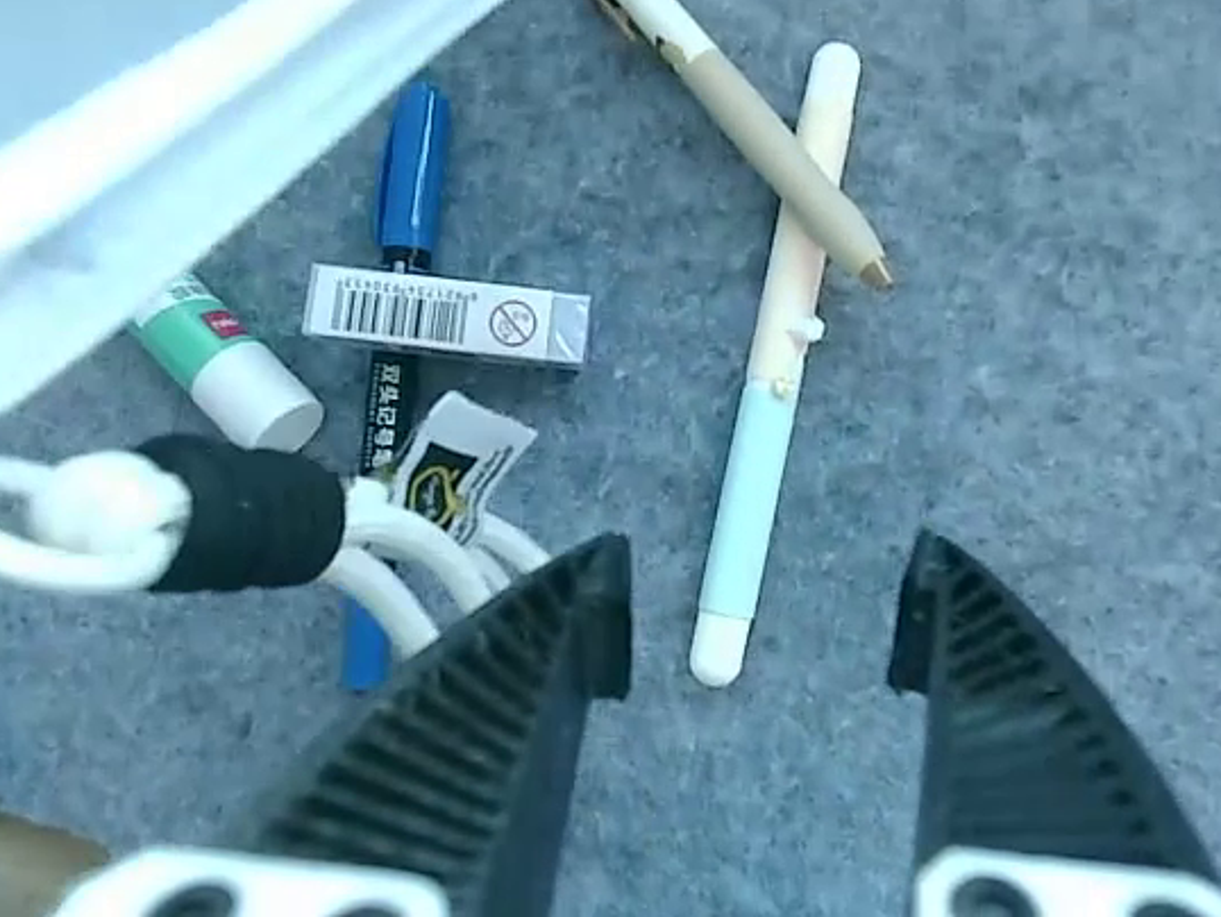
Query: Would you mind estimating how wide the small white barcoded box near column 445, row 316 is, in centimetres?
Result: around 1.6 cm
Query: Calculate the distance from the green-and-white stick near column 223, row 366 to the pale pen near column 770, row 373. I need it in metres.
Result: around 0.126 m
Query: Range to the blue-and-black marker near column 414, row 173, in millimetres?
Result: around 241 mm
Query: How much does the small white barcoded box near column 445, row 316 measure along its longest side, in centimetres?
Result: around 5.9 cm
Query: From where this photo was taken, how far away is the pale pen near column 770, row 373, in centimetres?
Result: around 22.4 cm
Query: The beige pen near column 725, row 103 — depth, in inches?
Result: around 8.8 in
